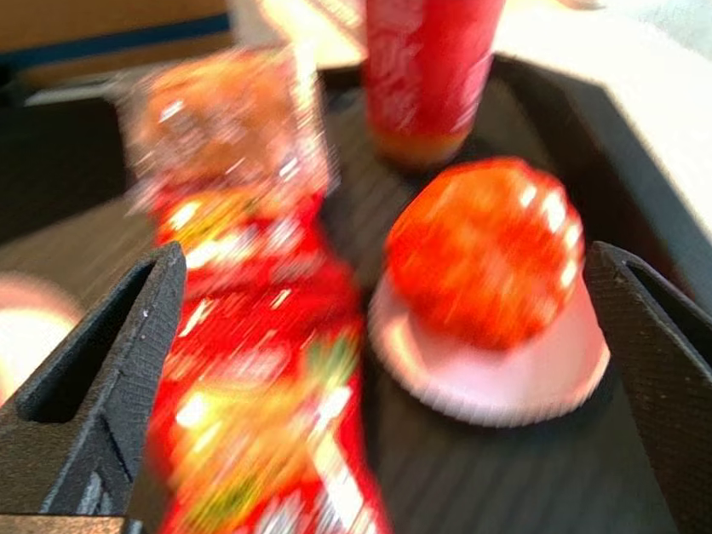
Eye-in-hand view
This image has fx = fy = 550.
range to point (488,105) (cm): 36.7
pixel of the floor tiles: not visible
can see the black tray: yep
